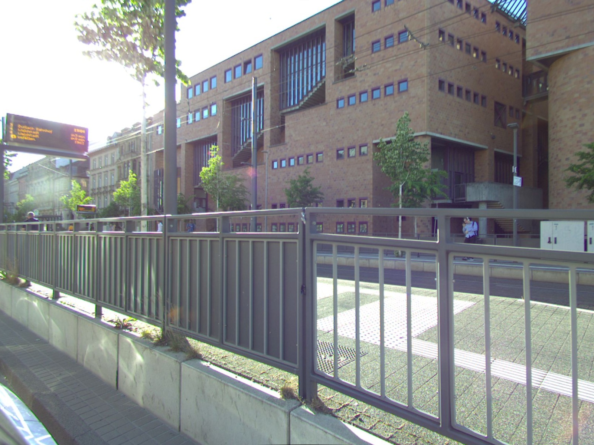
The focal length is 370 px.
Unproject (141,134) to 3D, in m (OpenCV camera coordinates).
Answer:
(-2.38, -1.31, 5.74)

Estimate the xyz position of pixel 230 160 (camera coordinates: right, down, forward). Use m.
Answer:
(-8.07, -7.43, 45.49)

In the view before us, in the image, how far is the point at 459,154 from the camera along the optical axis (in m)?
31.7

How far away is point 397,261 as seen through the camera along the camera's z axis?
40.4 feet

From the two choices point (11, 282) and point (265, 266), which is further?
point (265, 266)

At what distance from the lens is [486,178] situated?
1261 inches

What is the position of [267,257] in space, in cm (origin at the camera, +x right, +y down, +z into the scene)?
(-128, 152, 1651)

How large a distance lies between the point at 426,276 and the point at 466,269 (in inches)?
44.4

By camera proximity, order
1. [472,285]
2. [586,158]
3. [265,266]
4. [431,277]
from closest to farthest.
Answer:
1. [472,285]
2. [431,277]
3. [265,266]
4. [586,158]

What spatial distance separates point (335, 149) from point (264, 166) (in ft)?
30.8

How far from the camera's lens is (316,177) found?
34.4 meters

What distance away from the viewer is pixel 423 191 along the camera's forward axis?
24713mm

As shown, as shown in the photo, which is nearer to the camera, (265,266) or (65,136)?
(65,136)

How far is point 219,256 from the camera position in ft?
61.9

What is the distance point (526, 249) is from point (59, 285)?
43.3 ft

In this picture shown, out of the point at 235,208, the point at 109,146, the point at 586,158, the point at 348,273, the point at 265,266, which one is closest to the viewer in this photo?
the point at 235,208

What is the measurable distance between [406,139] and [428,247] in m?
4.21

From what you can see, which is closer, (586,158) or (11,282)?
(11,282)

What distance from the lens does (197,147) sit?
50.7 metres

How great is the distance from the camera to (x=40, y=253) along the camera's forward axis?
206 inches

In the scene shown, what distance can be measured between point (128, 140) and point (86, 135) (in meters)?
57.5

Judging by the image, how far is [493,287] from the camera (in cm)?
854

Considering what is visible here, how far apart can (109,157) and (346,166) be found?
52913 millimetres
